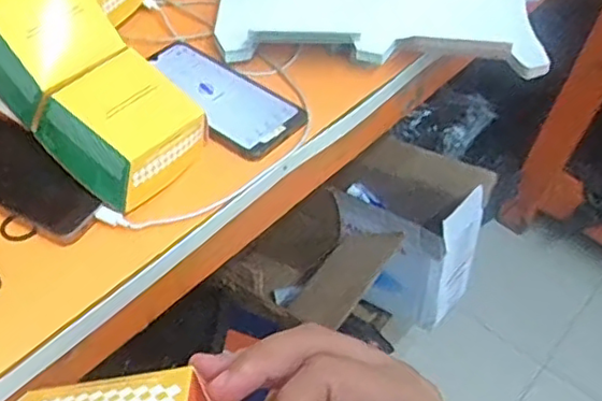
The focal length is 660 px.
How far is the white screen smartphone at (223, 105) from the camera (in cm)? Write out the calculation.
Opposite edges: (149, 58), (287, 137)
Actual span across the line of sight: about 14.9 cm
Span in the image = sqrt((287 - 149)^2 + (137 - 58)^2) = 159 px
Distance from the camera = focal length * actual span / span in the image = 660 * 14.9 / 159 = 61.8 cm
